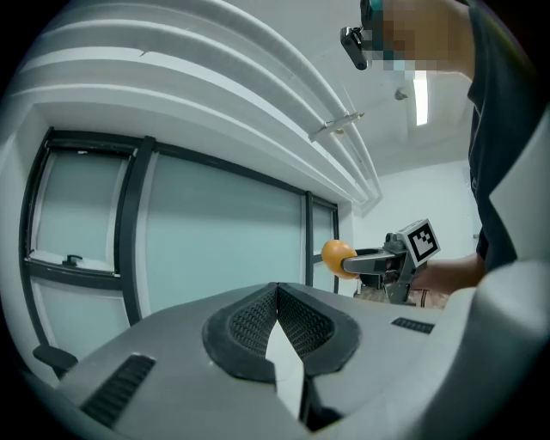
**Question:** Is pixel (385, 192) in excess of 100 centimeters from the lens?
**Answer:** yes

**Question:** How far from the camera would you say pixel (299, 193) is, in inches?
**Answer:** 65.0 inches

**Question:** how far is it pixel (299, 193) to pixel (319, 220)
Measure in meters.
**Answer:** 0.585 meters

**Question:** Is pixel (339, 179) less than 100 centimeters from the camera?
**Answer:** no

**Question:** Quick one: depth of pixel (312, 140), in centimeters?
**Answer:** 98.3 centimeters

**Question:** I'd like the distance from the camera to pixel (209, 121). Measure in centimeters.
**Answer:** 62.1 centimeters

